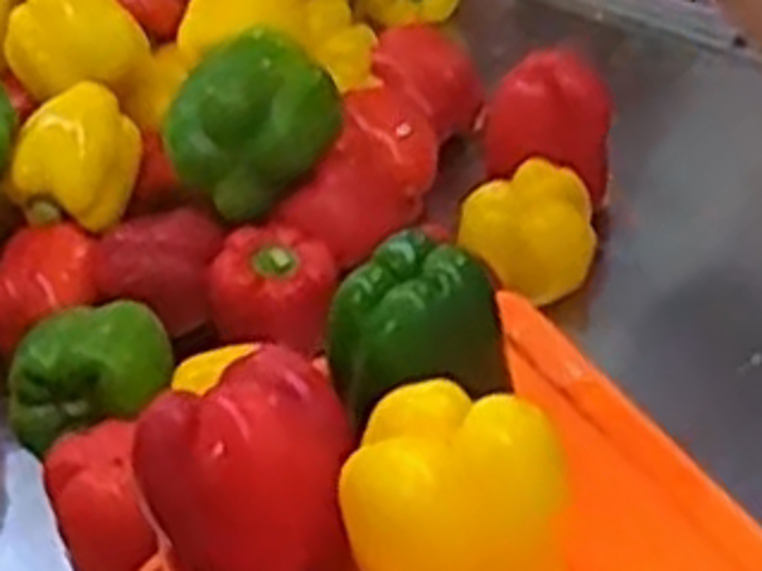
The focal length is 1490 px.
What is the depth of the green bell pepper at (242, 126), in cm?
89.7
